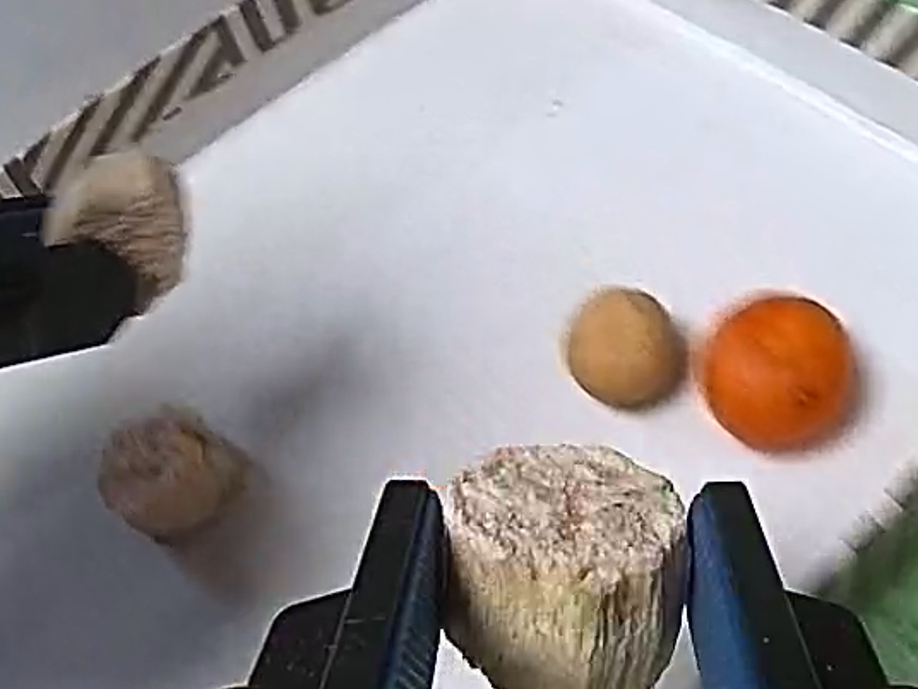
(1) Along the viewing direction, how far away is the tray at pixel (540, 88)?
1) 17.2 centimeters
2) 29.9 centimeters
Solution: 2
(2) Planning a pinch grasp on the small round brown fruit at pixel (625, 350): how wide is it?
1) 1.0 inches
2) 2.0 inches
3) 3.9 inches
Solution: 1
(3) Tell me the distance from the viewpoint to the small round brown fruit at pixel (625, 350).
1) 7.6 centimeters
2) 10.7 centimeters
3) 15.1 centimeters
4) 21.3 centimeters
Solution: 4
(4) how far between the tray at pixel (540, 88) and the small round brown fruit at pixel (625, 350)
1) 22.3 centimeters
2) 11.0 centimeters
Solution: 2
